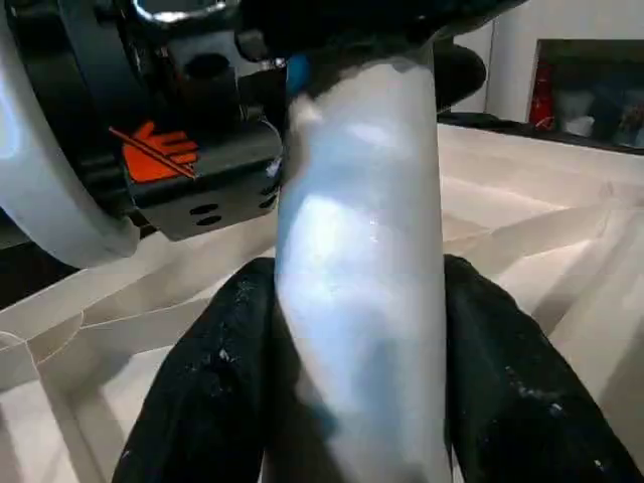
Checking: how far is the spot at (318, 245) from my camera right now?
Estimated at 8.5 centimeters.
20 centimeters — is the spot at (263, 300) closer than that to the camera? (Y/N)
Y
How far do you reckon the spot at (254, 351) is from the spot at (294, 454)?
Straight line: 2.2 centimeters.
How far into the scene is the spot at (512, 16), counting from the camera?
Roughly 53.5 centimeters.
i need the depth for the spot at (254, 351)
Somewhere near 7.4 centimeters.
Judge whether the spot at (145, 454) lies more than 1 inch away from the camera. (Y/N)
Y
